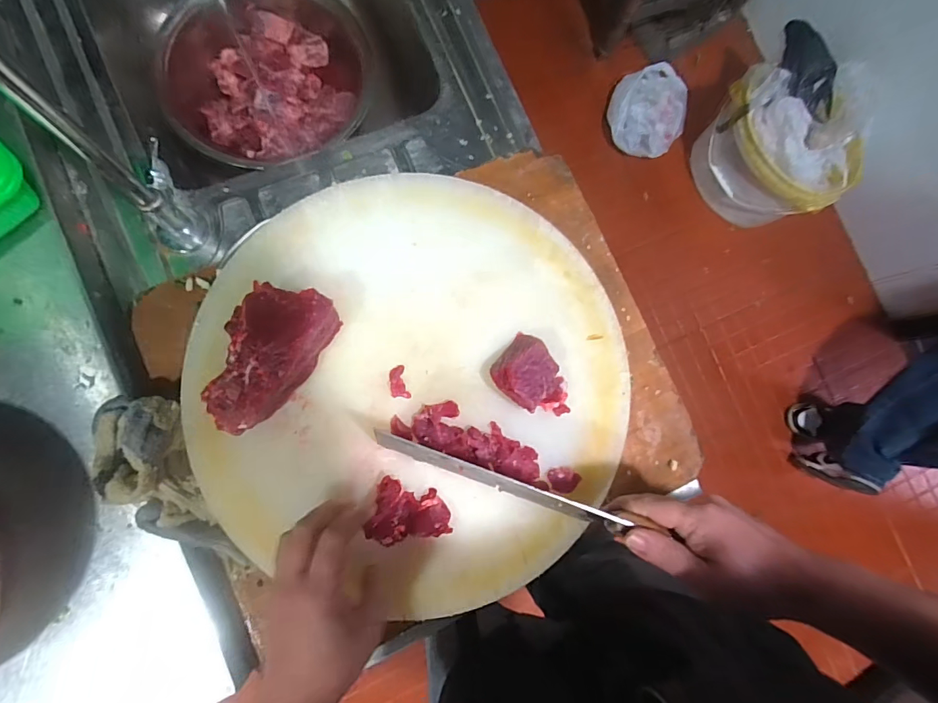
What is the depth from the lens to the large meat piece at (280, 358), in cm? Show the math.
Edges: (310, 288), (220, 430)
Real size across the line of sight ≈ 14.5 cm
Apparent size = √((310 - 220)² + (430 - 288)²) = 168 px
Focal length ≈ 460 px
Distance from the camera = focal length × real size / apparent size = 460 × 14.5 / 168 = 39.7 cm
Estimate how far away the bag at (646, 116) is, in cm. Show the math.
Edges: (649, 64), (649, 159)
Real size across the line of sight ≈ 28.0 cm
Apparent size = 159 - 64 = 95 px
Distance from the camera = focal length × real size / apparent size = 460 × 28.0 / 95 = 135.6 cm
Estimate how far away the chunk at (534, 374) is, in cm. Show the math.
Edges: (501, 353), (569, 410)
Real size across the line of sight ≈ 8.3 cm
Apparent size = √((569 - 501)² + (410 - 353)²) = 89 px
Distance from the camera = focal length × real size / apparent size = 460 × 8.3 / 89 = 42.9 cm
